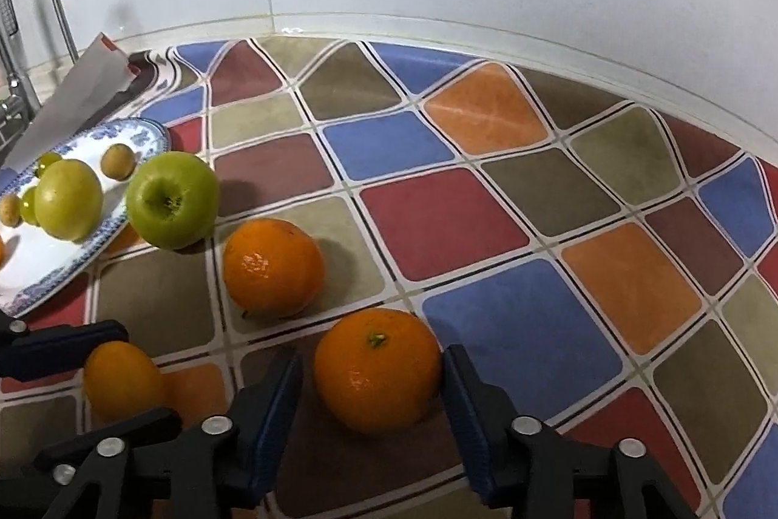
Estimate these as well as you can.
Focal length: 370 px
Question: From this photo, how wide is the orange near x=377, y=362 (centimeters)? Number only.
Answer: 3.9

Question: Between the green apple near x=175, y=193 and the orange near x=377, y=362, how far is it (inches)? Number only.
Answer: 4.8

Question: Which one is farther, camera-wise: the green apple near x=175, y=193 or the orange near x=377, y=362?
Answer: green apple

